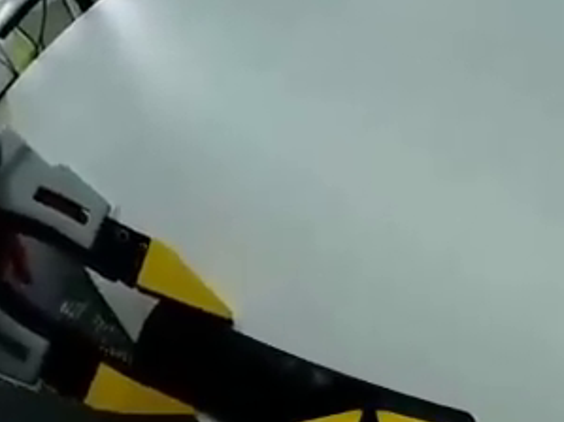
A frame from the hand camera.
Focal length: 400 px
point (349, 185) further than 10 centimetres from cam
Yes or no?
yes
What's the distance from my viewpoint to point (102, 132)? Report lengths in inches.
12.6 inches
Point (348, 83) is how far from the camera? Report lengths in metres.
0.233 metres
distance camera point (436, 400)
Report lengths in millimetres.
126 millimetres
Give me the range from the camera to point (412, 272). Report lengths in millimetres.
156 millimetres
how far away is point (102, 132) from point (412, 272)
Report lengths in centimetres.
28.5 centimetres
